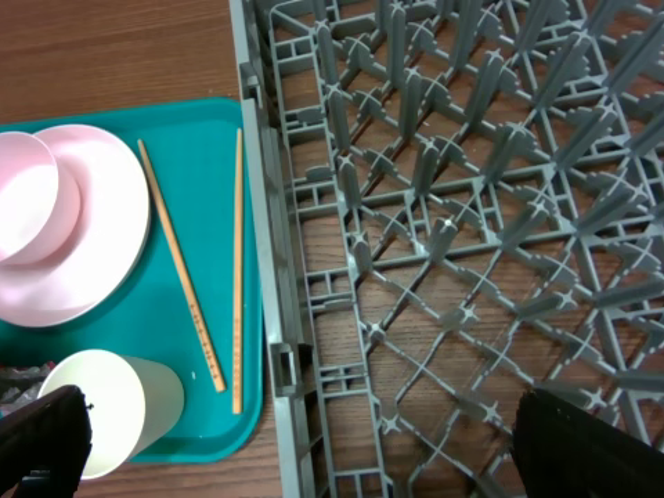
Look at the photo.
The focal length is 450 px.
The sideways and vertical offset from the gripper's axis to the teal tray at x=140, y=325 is 13.6 centimeters to the left and 14.5 centimeters down.
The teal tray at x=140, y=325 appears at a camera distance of 37.6 centimeters.
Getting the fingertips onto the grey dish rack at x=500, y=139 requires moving 12.7 centimeters to the right, 1.5 centimeters up and 22.0 centimeters forward.
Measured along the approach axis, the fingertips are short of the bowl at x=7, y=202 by 33.0 centimeters.
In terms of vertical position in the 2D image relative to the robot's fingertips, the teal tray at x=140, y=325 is further up.
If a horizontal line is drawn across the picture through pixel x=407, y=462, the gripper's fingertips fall above it.
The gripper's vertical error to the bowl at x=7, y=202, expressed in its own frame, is 6.7 centimeters down.
